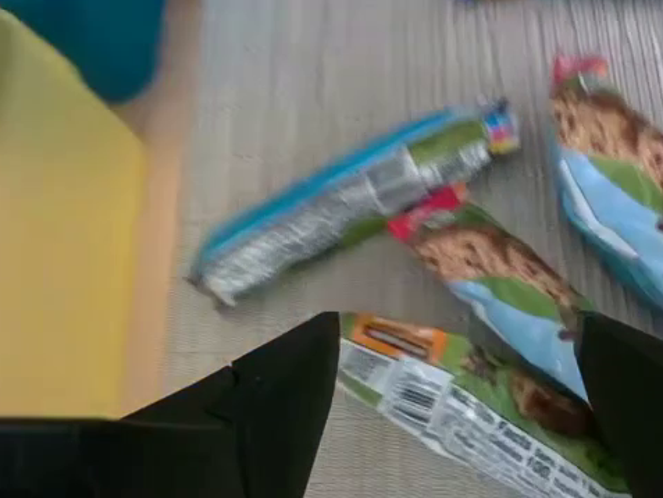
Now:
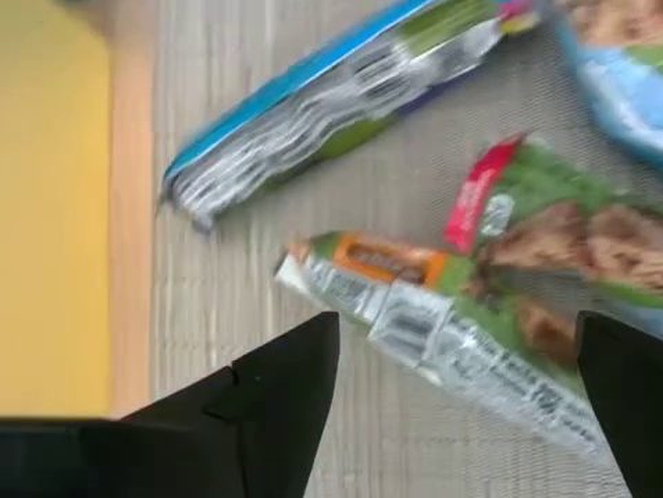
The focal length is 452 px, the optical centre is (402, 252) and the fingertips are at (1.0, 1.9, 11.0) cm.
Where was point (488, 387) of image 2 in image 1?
[487, 454]
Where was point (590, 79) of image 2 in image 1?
[561, 174]
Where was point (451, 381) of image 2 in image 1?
[452, 449]
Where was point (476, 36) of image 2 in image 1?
[470, 151]
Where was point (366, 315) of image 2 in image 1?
[376, 388]
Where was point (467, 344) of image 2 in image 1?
[468, 414]
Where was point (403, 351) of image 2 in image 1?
[408, 421]
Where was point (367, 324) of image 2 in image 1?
[376, 397]
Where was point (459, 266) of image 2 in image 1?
[458, 344]
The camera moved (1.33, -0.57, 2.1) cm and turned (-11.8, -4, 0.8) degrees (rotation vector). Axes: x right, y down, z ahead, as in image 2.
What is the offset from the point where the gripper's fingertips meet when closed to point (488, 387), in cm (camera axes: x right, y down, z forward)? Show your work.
Same point in image 1: (487, 454)
Lens distortion: small
Corrected for the turn = (487, 454) rotated by (11.8, 4, -0.8) degrees = (516, 351)
Disparity in y = 351 - 387 = -36 px
Pixels from centre = 351 - 252 = 99 px
Depth = (focal length × move down - pixels from centre × move ahead) / disparity = (452 × (-0.57) - 99 × 2.1) / (-36) = (-257.64 - 207.9) / (-36) = -465.54 / (-36) = 12.9 cm
Right of the camera = (x - centre x) × depth / focal length = (488 - 402) × 12.9 / 452 = 2.5 cm
Down from the camera = (y - centre y) × depth / focal length = (387 - 252) × 12.9 / 452 = 3.9 cm
From the fingertips = (right, down, depth) - fingertips = (2.5, 3.9, 12.9) - (1.0, 1.9, 11.0) = (1.5, 2.0, 1.9) cm
Between the fingers? no
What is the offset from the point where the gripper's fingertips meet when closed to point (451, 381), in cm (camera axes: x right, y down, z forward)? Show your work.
Same point in image 1: (452, 449)
Lens distortion: small
Corrected for the turn = (452, 449) rotated by (11.8, 4, -0.8) degrees = (482, 346)
Disparity in y = 346 - 381 = -35 px
Pixels from centre = 346 - 252 = 94 px
Depth = (focal length × move down - pixels from centre × move ahead) / disparity = (452 × (-0.57) - 94 × 2.1) / (-35) = (-257.64 - 197.4) / (-35) = -455.04 / (-35) = 13.0 cm
Right of the camera = (x - centre x) × depth / focal length = (451 - 402) × 13.0 / 452 = 1.4 cm
Down from the camera = (y - centre y) × depth / focal length = (381 - 252) × 13.0 / 452 = 3.7 cm
From the fingertips = (right, down, depth) - fingertips = (1.4, 3.7, 13.0) - (1.0, 1.9, 11.0) = (0.4, 1.8, 2.0) cm
Between the fingers? no
